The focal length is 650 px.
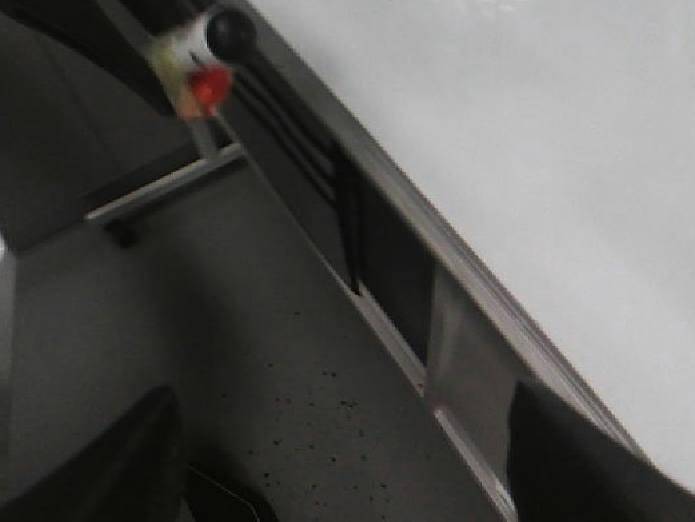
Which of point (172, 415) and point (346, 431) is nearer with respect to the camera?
point (172, 415)

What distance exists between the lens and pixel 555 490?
93 millimetres

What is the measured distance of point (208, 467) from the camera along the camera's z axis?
1113 mm

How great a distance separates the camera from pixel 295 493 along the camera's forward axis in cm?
107.4

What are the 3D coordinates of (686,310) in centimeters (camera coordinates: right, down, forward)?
(14.5, 2.1, 28.1)

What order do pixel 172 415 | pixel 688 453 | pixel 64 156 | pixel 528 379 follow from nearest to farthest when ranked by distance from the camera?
1. pixel 172 415
2. pixel 688 453
3. pixel 528 379
4. pixel 64 156

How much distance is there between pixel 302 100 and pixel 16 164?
0.956m

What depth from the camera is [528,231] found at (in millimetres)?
330

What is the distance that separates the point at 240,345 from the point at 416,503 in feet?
1.405

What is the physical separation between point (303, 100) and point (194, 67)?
8.60 inches

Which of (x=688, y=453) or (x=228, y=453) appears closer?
(x=688, y=453)

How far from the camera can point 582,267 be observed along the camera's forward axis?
311mm

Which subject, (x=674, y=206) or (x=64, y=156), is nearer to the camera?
(x=674, y=206)

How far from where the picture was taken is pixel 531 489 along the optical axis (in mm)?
103

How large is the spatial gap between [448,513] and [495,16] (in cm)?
86.5

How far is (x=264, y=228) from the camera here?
1.343 metres

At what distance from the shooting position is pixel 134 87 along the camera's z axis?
0.823 ft

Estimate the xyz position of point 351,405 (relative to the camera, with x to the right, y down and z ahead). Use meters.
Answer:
(0.007, 0.253, 1.148)

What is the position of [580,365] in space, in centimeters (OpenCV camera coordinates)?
(11.1, 4.9, 31.2)

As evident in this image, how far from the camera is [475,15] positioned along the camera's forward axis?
351 mm

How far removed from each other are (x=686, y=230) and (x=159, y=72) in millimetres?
223

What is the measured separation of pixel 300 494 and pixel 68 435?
434mm

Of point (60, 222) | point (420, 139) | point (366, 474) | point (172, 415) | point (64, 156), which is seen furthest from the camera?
point (60, 222)
